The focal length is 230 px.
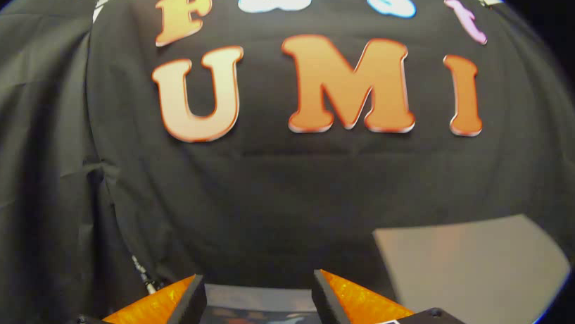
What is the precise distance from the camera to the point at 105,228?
592 millimetres

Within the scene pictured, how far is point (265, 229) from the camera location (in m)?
0.697

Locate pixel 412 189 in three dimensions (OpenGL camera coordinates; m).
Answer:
(0.385, -0.082, -0.627)

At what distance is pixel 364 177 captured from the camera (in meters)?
0.636

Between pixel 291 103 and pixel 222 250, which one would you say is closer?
pixel 291 103

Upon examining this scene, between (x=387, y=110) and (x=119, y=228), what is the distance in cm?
100.0

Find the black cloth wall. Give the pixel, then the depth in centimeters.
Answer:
(258, 191), 67.6 centimeters

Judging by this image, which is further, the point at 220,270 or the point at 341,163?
the point at 220,270

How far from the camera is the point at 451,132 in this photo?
22.88 inches

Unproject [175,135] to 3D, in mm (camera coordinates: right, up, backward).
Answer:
(-351, 105, -670)

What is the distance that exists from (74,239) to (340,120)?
0.925 m

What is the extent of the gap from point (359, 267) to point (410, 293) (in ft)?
1.895

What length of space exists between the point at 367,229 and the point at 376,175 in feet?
0.651

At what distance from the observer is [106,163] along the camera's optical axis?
0.642m

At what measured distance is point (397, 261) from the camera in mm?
239

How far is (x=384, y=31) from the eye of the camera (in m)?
0.547

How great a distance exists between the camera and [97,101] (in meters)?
0.605
